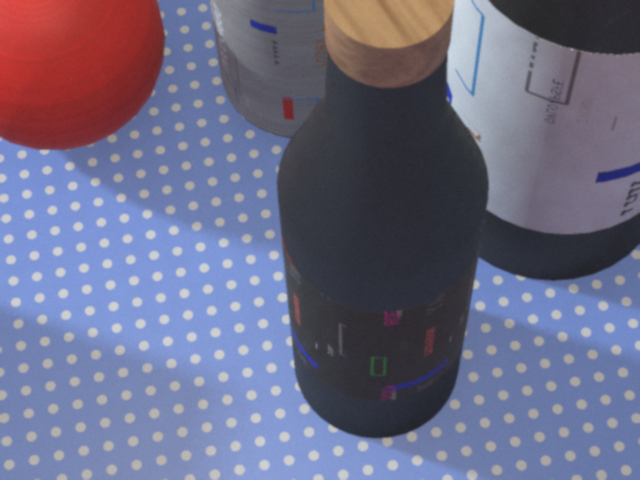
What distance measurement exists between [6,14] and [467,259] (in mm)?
200

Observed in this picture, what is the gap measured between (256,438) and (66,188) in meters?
0.13

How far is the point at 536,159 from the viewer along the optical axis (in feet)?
1.61

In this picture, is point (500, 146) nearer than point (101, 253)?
Yes

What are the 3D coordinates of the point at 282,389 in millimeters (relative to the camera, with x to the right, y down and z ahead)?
(-14, 54, 554)

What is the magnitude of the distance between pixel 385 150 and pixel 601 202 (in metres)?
0.15

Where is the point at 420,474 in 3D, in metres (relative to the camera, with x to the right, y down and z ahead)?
(0.035, 0.082, 0.539)

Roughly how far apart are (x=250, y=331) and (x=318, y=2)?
0.415 feet

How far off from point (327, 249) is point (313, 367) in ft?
0.32

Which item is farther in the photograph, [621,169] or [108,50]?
[108,50]

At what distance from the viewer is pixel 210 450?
0.55m

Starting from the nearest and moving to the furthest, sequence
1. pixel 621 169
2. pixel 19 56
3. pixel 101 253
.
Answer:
pixel 621 169, pixel 19 56, pixel 101 253

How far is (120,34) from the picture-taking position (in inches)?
21.49

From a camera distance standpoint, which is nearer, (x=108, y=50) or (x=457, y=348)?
(x=457, y=348)

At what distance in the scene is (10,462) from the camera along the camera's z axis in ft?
1.79

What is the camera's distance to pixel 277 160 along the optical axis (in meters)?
0.59

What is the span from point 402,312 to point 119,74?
16.4 centimetres

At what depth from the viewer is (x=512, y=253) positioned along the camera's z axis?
0.56m

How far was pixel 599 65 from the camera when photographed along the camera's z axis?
0.44 m

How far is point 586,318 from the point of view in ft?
1.85

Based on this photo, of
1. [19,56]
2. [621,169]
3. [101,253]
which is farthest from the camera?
[101,253]

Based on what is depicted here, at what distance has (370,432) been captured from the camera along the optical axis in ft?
1.77

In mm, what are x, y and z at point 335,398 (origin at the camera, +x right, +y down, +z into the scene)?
(5, 54, 519)
